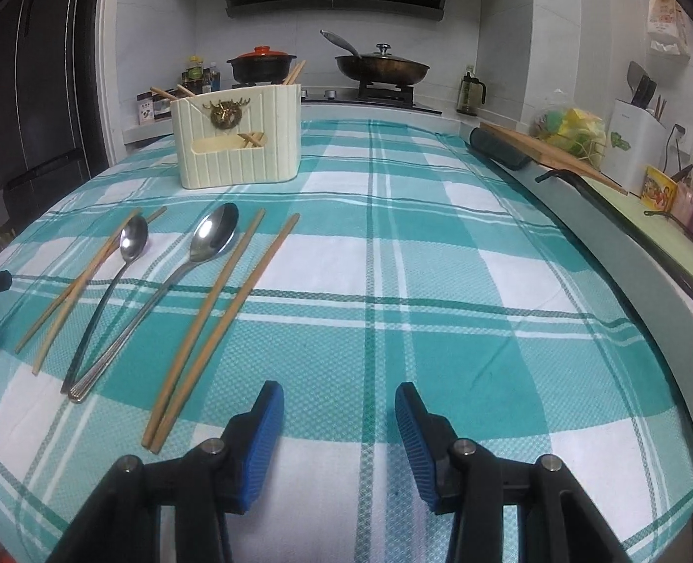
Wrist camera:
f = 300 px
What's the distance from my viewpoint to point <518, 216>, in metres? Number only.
0.336
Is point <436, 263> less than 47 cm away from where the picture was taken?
yes
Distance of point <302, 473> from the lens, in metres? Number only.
0.105
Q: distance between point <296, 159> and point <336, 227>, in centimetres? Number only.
15.4
